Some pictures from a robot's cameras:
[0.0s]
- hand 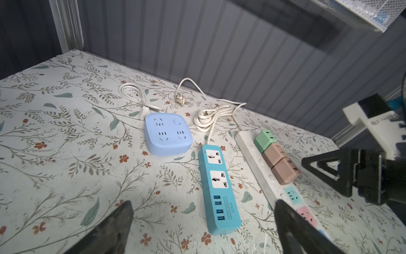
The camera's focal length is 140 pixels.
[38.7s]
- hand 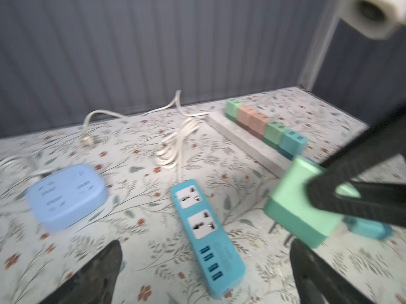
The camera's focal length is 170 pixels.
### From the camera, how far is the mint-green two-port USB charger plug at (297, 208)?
Approximately 114 millimeters.

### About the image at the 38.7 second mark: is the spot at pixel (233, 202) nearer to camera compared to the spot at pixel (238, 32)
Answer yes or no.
Yes.

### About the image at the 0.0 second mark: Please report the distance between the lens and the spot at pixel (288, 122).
Approximately 690 millimeters.

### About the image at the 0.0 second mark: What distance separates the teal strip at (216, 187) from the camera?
Approximately 266 millimeters.

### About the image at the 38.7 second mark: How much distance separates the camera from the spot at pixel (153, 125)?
Approximately 487 millimeters.

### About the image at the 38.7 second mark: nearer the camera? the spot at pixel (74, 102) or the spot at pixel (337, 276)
The spot at pixel (337, 276).

